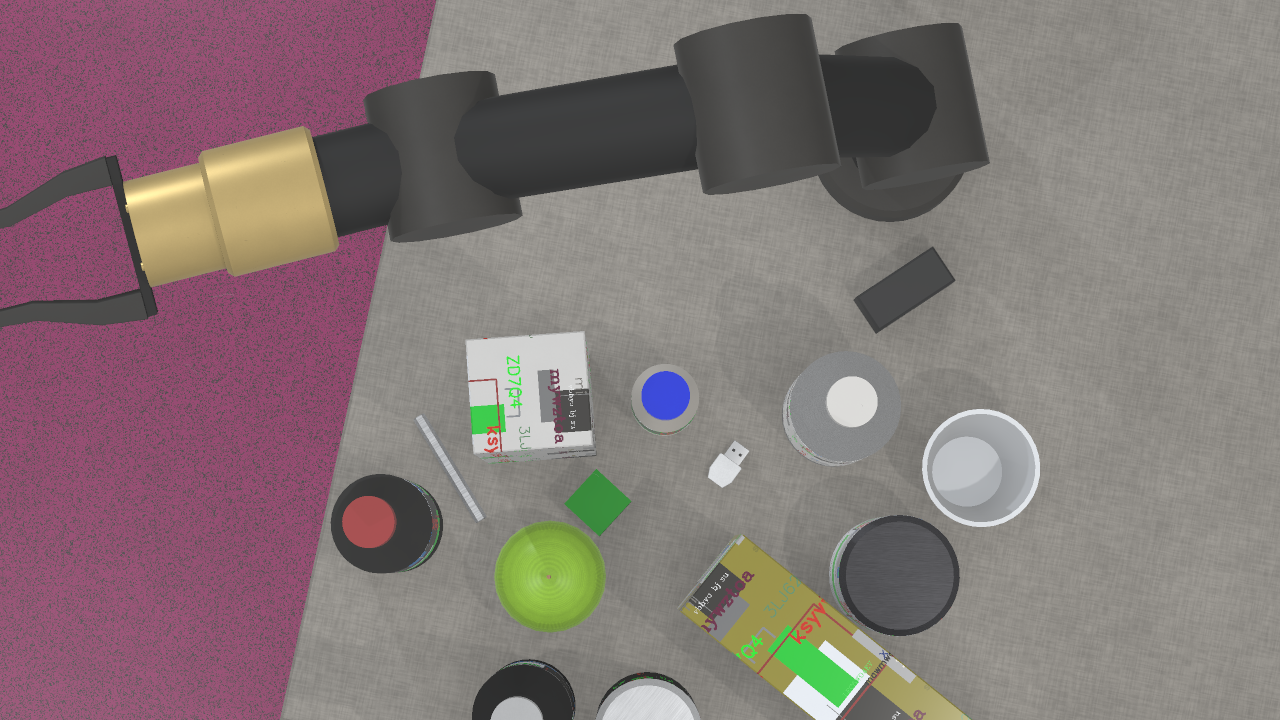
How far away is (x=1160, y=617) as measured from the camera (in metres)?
2.153

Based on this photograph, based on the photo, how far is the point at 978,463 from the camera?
7.068ft

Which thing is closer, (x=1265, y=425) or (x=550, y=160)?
(x=550, y=160)

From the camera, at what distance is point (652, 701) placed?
79.81 inches

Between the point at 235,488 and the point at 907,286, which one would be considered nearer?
the point at 907,286

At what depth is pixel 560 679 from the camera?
6.759 feet

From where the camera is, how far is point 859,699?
6.556 ft

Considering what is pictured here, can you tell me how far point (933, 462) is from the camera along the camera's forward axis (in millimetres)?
2154

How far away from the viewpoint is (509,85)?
2.172 metres

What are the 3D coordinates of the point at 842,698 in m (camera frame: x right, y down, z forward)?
(0.121, 0.202, 1.998)

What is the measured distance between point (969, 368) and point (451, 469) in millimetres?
340

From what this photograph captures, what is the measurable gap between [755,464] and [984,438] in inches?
5.82

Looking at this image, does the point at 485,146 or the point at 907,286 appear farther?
the point at 907,286

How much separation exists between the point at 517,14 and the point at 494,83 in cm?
26.0

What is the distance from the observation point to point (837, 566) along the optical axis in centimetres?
206.9

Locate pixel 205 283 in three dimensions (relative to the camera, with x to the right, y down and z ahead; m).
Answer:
(-0.366, -0.064, 2.821)

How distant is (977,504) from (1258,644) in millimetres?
202
